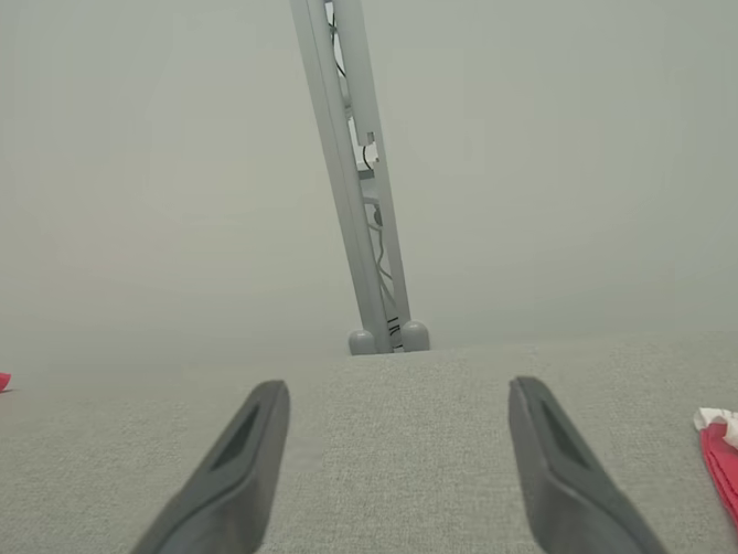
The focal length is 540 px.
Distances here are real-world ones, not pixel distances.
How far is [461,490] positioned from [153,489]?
0.602ft

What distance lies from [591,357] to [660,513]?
15.9 centimetres

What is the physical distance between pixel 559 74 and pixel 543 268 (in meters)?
0.236

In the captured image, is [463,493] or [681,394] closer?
[463,493]

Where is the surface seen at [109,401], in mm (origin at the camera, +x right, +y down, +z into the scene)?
(-217, 104, 460)

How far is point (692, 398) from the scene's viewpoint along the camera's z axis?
0.329m

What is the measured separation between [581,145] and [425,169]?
0.610 ft

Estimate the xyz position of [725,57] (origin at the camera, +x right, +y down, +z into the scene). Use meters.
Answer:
(0.381, -0.235, 0.575)

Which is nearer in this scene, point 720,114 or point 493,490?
point 493,490

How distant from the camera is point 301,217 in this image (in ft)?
2.362

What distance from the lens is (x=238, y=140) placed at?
69.1cm

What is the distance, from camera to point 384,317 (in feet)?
2.536

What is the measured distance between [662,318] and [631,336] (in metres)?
0.336

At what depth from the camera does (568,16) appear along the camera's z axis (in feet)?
1.928

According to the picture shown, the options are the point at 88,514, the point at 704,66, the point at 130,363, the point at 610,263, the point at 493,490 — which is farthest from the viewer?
the point at 130,363

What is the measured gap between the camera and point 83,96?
69.2 cm

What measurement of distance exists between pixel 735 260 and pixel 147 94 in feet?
2.463

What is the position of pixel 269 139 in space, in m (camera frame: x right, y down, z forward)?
(-0.122, -0.168, 0.686)

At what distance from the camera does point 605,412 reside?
327 millimetres

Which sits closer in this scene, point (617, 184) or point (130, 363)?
point (617, 184)

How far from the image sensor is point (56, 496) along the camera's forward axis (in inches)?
13.33

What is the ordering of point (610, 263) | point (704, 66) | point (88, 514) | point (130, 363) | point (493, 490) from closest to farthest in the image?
1. point (493, 490)
2. point (88, 514)
3. point (704, 66)
4. point (610, 263)
5. point (130, 363)

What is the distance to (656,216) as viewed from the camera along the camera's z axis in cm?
65.4
